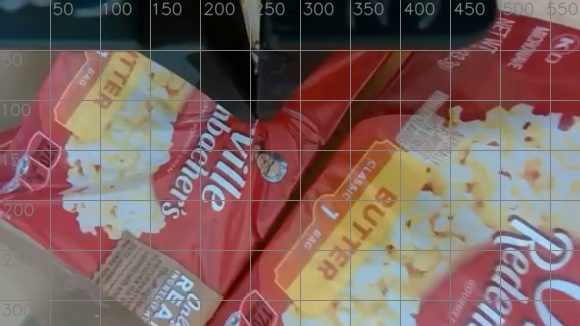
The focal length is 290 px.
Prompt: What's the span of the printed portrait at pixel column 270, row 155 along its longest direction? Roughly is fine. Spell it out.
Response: fourteen millimetres

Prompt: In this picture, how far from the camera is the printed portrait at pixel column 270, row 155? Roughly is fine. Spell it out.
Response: one hundred eight millimetres

